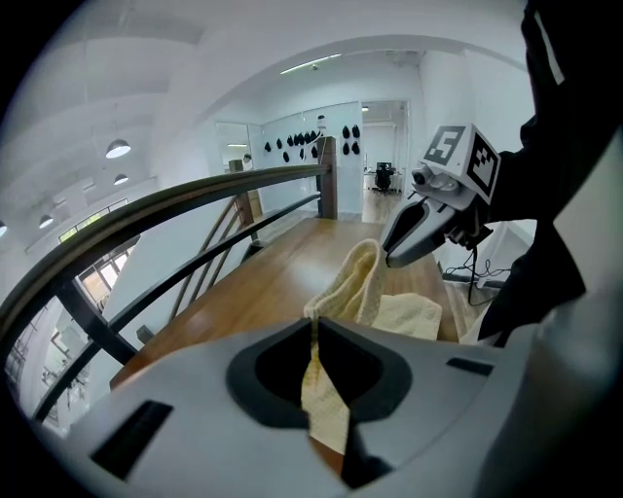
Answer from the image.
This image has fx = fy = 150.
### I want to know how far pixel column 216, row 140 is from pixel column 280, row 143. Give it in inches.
61.4

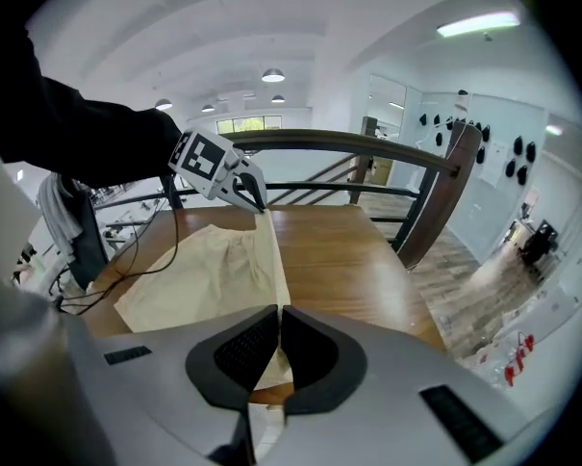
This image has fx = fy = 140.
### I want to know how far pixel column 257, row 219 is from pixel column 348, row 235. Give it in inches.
11.9

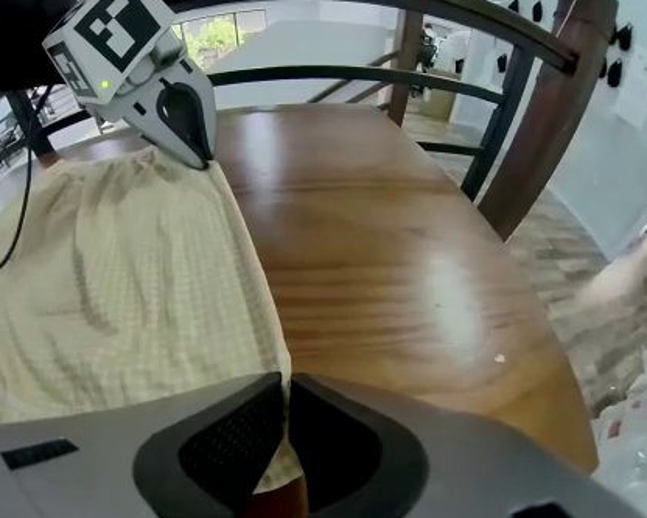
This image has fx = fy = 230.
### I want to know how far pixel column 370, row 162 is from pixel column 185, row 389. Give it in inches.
10.9

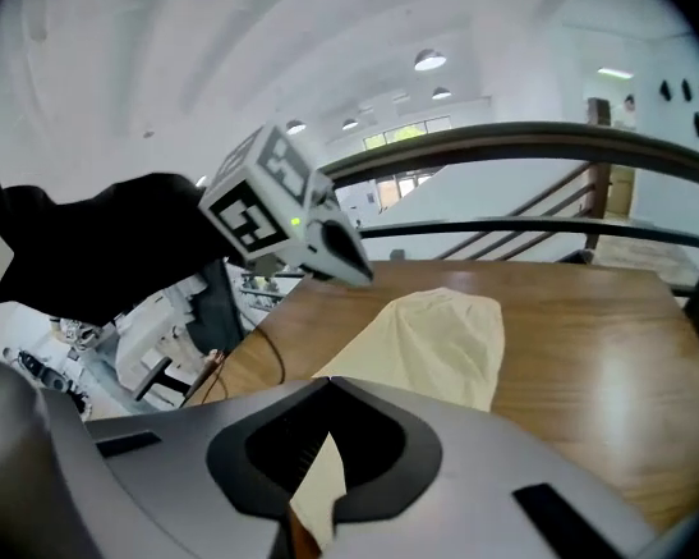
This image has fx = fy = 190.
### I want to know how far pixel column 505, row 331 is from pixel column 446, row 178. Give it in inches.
75.2

